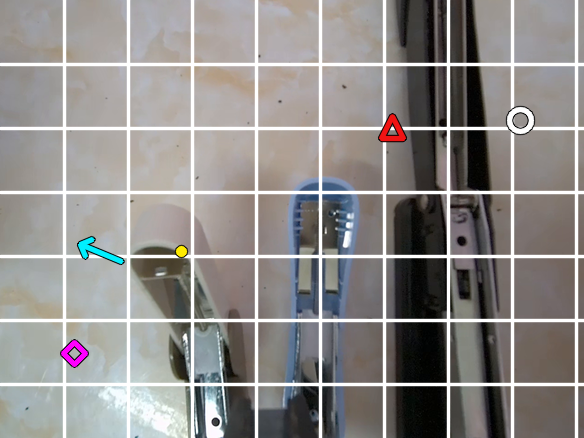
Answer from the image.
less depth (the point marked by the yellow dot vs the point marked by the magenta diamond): The point marked by the yellow dot.
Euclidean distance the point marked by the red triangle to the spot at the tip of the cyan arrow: 0.169 meters.
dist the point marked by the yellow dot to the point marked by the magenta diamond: 0.109 meters.
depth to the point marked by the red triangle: 0.162 meters.
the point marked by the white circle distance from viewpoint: 0.163 meters.
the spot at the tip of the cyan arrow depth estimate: 0.151 meters.
